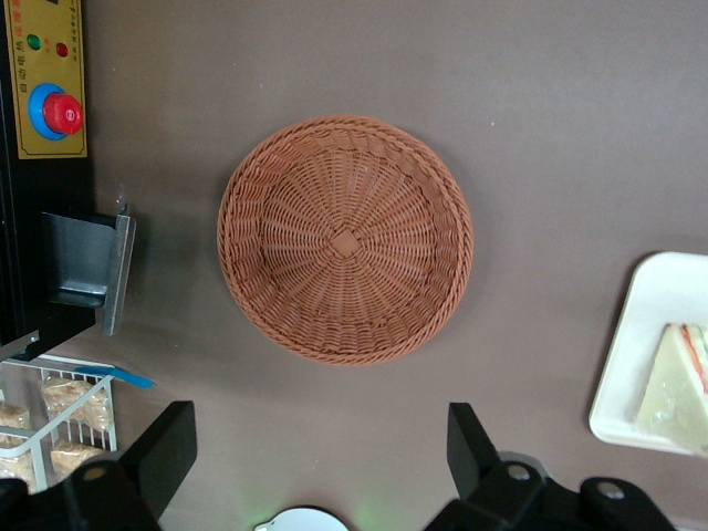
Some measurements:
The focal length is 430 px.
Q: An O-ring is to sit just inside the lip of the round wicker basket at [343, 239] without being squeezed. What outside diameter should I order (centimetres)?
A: 27
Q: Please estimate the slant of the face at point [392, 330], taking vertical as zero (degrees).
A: 30
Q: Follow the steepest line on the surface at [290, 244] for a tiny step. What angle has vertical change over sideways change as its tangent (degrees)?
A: 2
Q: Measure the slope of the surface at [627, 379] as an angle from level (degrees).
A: 1
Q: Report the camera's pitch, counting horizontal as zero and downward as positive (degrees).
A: 71
